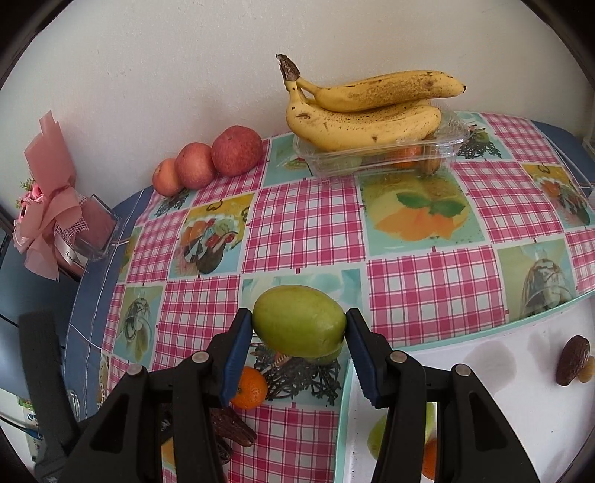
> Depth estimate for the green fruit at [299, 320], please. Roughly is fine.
10 cm.
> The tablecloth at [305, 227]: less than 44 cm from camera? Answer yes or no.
Yes.
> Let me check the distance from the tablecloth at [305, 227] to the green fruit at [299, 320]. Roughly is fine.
14 cm.
